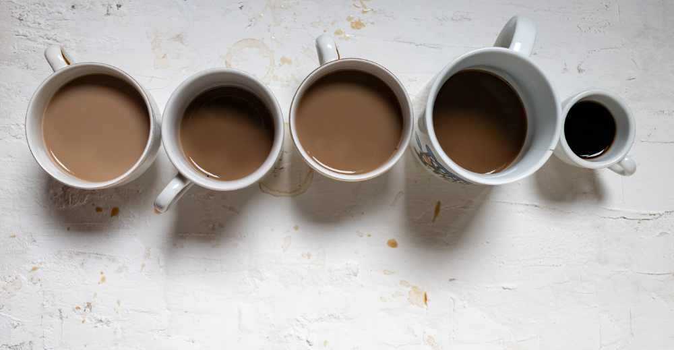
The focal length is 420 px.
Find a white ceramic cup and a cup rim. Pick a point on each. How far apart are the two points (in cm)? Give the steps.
White ceramic cup: pixel (528, 92), depth ≈ 28.4 cm
Cup rim: pixel (477, 175), depth ≈ 25.5 cm
Offset across the image ≈ 7.1 cm
Depth offset = 28.4 - 25.5 = 2.9 cm
Straight-line distance = √(offset across the image² + depth offset²) = √(7.1² + 2.9²) = 7.7 cm
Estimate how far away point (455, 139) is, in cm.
28.9
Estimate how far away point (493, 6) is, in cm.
33.3
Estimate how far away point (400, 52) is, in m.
0.329
